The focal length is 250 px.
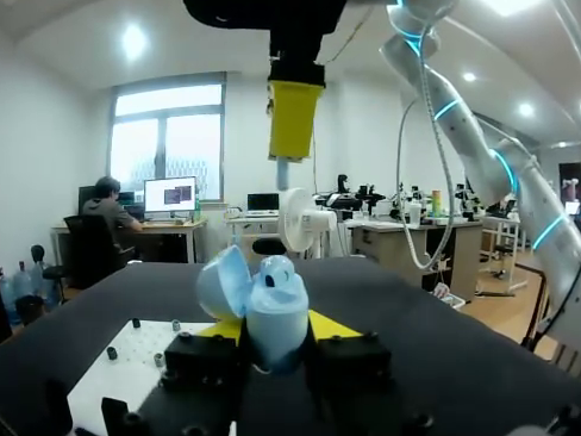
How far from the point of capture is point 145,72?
2177 mm

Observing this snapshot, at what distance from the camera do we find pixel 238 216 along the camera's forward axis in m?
2.137

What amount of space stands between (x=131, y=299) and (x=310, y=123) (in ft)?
1.418

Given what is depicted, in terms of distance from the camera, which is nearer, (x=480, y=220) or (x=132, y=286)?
(x=132, y=286)

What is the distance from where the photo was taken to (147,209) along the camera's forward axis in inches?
86.35

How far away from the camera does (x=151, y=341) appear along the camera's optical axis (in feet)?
0.799

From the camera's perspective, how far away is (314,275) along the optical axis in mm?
546

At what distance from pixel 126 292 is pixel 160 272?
15.6cm

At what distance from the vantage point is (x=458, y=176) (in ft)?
10.052

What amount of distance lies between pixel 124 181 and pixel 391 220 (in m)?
3.013

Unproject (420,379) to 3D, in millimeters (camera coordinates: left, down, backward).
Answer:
(-128, 154, -180)

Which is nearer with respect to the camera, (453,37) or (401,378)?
(401,378)

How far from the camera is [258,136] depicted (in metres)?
2.720

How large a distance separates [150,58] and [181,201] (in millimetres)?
1616

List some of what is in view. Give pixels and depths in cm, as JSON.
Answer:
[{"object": "case", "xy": [268, 300], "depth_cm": 9.5}]

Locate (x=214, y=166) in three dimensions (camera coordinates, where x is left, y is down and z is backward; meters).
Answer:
(0.869, -0.601, -2.763)

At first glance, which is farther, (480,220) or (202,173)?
(202,173)

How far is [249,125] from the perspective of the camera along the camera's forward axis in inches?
106.43
